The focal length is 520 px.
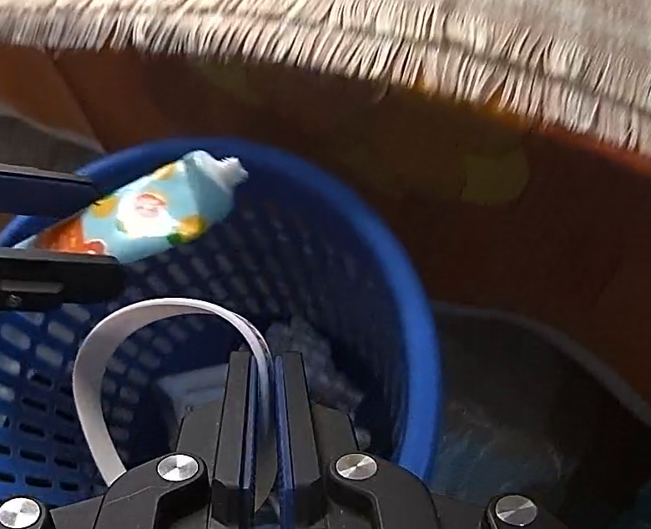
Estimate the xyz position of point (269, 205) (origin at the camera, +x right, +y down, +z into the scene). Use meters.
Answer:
(-0.029, -0.030, 0.260)

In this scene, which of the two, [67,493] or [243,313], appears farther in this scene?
[243,313]

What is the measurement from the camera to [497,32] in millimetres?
178

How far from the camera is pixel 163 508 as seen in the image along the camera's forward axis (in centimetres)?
7.0

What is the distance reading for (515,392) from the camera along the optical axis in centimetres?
40.4

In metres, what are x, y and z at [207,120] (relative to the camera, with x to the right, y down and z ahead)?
(-0.061, -0.075, 0.256)

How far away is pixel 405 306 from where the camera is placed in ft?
0.62

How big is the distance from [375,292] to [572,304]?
10.3 cm

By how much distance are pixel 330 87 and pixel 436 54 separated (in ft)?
0.14

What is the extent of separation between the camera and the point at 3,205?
15.8 cm

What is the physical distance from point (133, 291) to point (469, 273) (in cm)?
21.5

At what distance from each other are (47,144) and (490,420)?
0.66m

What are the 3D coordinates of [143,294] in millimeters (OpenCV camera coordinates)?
(-125, 22, 339)

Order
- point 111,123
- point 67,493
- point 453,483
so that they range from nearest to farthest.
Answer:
point 67,493 < point 111,123 < point 453,483

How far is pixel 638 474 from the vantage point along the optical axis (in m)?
0.30

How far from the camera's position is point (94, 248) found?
0.16 meters

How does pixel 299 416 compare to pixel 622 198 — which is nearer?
pixel 299 416

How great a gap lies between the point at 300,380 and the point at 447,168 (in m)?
0.13

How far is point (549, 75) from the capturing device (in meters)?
0.17

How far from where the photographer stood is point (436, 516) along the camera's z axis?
7.0 centimetres

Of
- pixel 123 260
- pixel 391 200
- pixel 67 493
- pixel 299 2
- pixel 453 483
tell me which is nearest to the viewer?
pixel 123 260

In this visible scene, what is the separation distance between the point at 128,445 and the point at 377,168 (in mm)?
293

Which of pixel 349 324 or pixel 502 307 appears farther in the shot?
pixel 349 324
